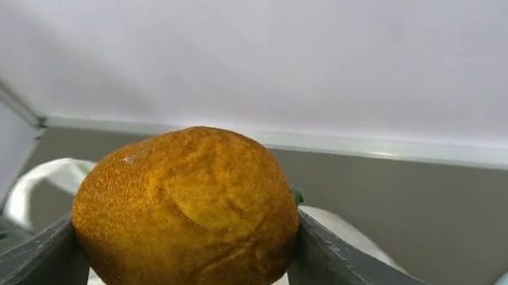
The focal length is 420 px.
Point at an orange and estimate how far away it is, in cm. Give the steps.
Position in the image: (184, 207)
Edges: (79, 240), (292, 194)
Apparent size = √((292 − 79)² + (240 − 194)²) = 218 px
Real size ≈ 6.2 cm
Depth = focal length × real size / apparent size = 420 × 6.2 / 218 = 11.9 cm
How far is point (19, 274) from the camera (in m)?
0.09
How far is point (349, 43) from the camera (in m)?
0.45
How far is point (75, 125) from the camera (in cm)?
85.4
